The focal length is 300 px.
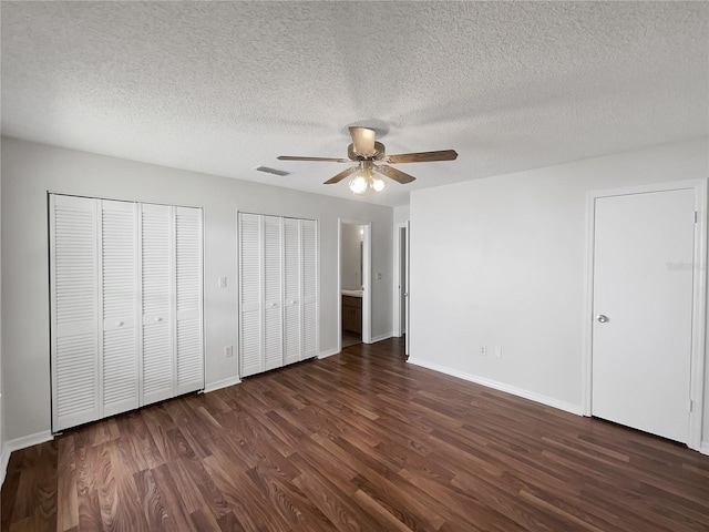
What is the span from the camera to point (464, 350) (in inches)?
148

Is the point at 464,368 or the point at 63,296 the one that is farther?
the point at 464,368

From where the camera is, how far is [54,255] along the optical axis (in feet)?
8.13

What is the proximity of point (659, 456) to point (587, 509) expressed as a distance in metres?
1.04

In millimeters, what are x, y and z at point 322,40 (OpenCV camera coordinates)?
(-135, -961, 1279)

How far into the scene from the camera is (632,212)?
2.59 m

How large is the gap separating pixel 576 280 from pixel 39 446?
4.87 metres

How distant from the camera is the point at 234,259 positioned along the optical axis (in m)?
3.57

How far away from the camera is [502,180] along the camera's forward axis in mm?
3373

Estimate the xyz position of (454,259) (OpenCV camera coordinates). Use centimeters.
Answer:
(128, -8, 382)

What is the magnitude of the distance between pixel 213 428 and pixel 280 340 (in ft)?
4.82

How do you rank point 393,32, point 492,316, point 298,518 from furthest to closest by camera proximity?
point 492,316, point 298,518, point 393,32

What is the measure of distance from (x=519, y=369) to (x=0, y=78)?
450 cm

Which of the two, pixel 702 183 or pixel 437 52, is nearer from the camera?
pixel 437 52

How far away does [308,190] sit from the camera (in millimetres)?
4141

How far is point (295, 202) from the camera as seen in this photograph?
4.11m

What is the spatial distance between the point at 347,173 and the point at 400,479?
2190 mm

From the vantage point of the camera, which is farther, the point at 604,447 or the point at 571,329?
the point at 571,329

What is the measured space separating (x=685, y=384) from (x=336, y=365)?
3.45 m

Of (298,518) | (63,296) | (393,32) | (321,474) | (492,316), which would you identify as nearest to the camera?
(393,32)

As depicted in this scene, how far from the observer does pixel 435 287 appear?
13.2 ft

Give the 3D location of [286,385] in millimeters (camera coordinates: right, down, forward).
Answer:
(-809, 1413, 3561)

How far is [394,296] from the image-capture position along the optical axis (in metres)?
5.69
